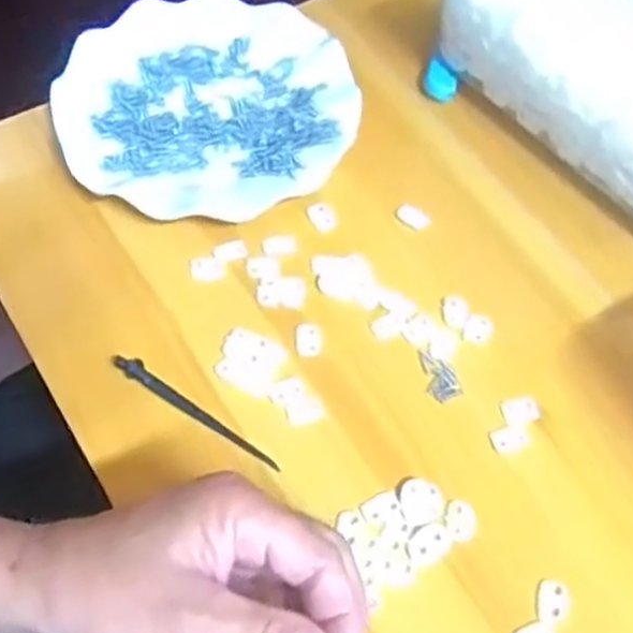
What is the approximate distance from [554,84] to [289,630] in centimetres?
34.5

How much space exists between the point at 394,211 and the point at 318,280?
0.068 meters

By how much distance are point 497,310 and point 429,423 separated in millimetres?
82

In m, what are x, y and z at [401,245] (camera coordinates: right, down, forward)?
(0.050, -0.042, 0.474)

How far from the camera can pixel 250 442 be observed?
402 millimetres

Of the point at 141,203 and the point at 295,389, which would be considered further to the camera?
the point at 141,203

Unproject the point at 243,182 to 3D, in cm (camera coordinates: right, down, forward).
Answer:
(-4.5, -8.0, 48.6)

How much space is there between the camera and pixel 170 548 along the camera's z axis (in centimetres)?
27.6

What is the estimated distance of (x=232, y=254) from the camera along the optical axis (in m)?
0.461

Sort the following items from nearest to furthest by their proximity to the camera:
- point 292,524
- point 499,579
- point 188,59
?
point 292,524 → point 499,579 → point 188,59

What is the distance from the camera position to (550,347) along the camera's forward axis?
44.6 centimetres

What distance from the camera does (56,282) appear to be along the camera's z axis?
1.455 feet

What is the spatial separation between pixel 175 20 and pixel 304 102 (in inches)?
4.17

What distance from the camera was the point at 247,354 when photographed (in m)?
0.426

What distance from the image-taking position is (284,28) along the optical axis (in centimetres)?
54.0

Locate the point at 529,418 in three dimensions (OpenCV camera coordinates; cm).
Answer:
(11.2, 5.4, 42.0)

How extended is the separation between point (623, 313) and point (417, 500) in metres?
0.172

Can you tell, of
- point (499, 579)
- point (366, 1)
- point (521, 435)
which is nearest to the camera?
point (499, 579)

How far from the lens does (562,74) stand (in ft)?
1.543

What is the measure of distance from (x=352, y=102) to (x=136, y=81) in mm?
143

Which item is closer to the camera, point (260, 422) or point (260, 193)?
point (260, 422)

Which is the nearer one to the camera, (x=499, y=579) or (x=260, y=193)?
(x=499, y=579)

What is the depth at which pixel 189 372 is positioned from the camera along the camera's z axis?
42.0 centimetres
